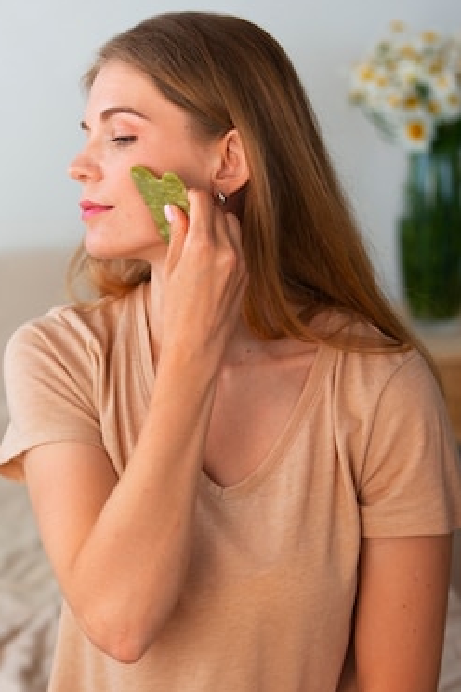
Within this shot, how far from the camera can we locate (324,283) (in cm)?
153

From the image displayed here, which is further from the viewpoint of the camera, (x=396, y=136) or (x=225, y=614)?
(x=396, y=136)

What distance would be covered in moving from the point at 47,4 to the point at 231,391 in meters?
1.90

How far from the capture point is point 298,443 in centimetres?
140

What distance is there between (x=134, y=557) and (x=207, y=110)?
45 centimetres

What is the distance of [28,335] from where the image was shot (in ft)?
4.93

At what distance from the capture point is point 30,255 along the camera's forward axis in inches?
124

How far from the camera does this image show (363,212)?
3355 millimetres

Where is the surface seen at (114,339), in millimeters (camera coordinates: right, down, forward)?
(-119, -7, 1514)

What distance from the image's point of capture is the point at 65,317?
1.53 m

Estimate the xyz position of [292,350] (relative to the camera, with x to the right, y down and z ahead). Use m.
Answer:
(0.06, 0.00, 1.50)

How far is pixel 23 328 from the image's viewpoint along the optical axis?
1.52 meters

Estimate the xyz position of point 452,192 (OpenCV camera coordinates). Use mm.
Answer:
(467, -323, 3144)

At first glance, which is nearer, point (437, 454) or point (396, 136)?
point (437, 454)

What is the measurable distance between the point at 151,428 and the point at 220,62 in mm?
381

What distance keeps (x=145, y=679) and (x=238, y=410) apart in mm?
282

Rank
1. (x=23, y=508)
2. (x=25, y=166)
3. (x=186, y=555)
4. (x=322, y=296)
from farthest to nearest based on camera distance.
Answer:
1. (x=25, y=166)
2. (x=23, y=508)
3. (x=322, y=296)
4. (x=186, y=555)

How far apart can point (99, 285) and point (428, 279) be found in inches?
64.3

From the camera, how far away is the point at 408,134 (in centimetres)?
309

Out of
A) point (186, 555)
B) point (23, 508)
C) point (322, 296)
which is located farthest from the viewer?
point (23, 508)

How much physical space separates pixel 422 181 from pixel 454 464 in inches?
70.5

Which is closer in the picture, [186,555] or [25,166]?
[186,555]

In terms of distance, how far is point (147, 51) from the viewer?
1461 millimetres
